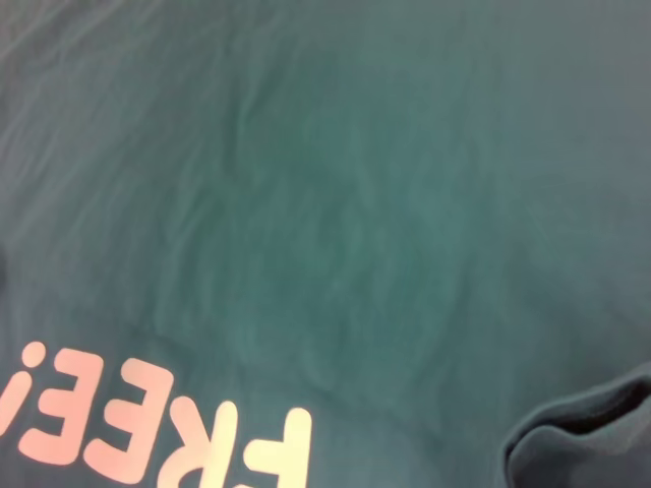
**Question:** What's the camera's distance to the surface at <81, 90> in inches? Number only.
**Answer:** 15.5

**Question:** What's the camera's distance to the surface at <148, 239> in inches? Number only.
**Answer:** 13.1

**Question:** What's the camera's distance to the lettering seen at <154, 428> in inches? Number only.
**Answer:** 11.4

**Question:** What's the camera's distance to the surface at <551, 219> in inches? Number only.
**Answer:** 10.7

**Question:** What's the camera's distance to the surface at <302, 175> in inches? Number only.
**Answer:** 12.6

